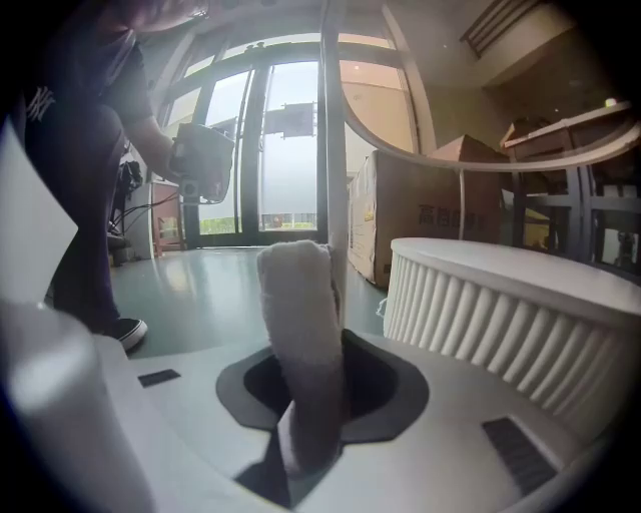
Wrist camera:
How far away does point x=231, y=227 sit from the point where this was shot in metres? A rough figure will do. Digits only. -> 1.5
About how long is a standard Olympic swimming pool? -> A standard Olympic swimming pool is 50 metres long.
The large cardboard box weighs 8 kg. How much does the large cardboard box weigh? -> The large cardboard box weighs 8 kg.
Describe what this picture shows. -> A wide-angle view from a gripper shows a pale fuzzy item in front, a white ridged round object to the right, a person standing on the left holding a device, and glass doors and a large cardboard box in the background.
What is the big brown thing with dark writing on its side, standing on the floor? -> A cardboard box
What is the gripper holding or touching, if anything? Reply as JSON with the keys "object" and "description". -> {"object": "unidentified soft-looking item", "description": "a pale, fuzzy, upright piece with a rounded top, between the gripper's parts"}
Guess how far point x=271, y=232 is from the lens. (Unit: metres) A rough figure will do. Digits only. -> 1.5
